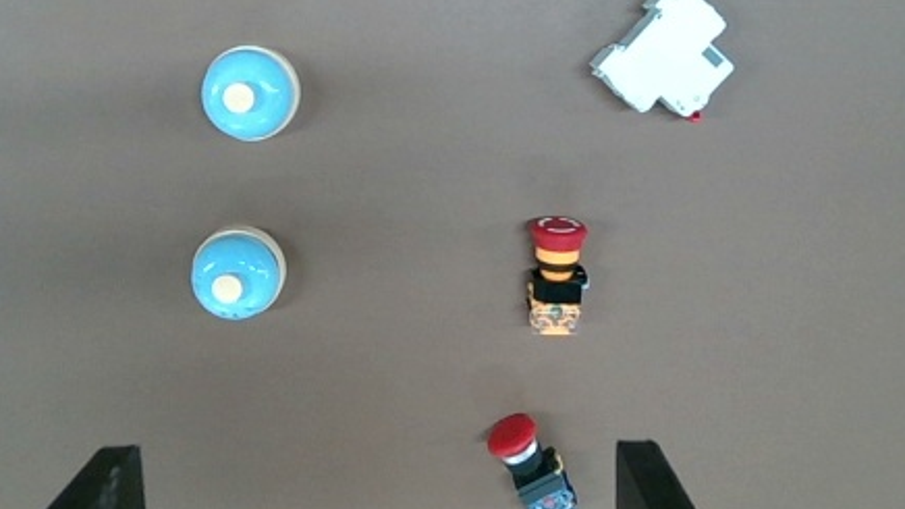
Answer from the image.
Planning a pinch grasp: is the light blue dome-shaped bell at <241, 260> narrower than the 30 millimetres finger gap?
Nope.

